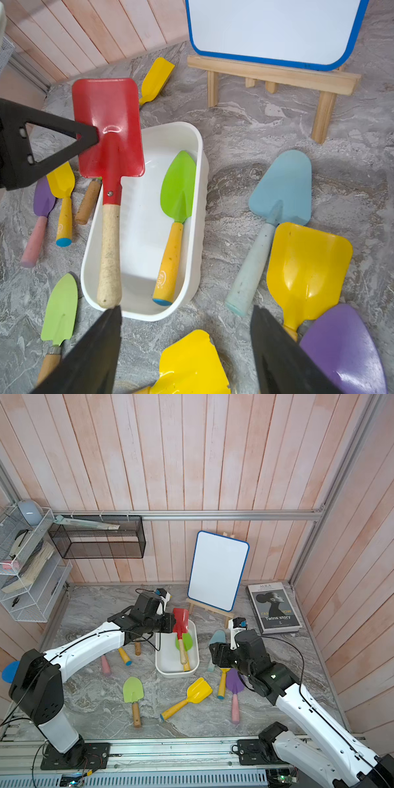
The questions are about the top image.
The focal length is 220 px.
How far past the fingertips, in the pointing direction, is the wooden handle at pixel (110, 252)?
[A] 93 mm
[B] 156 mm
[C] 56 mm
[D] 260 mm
A
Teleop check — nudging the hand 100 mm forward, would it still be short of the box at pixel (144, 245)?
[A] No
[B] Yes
B
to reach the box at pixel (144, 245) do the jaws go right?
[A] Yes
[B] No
B
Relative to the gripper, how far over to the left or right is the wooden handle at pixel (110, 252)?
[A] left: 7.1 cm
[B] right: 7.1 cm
A
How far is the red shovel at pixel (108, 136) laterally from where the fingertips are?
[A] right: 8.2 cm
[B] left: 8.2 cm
B
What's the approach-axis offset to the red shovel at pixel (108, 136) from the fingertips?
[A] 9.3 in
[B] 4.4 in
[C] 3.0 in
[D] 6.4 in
D
